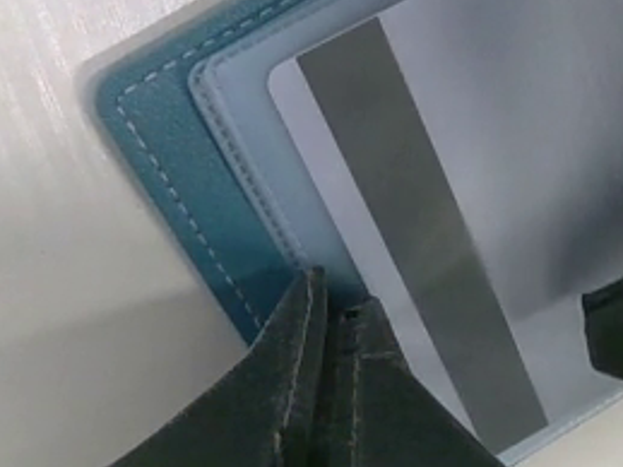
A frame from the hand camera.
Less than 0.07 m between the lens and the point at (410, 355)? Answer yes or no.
No.

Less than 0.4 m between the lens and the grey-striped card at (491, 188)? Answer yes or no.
Yes.

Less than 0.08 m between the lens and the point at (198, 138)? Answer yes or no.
No.

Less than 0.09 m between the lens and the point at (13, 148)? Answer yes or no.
No.

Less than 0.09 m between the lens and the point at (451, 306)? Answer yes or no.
No.

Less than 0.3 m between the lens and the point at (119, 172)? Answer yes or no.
Yes.

